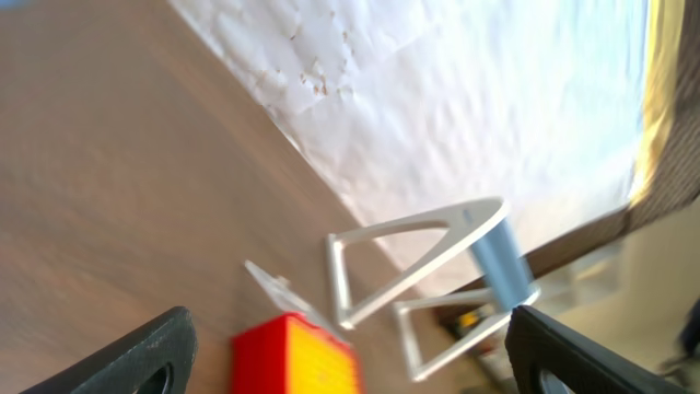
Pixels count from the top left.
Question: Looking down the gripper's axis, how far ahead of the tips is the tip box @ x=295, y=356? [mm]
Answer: Looks like 121 mm.

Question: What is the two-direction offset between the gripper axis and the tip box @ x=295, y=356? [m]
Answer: Move 0.045 m to the left and 0.163 m down.

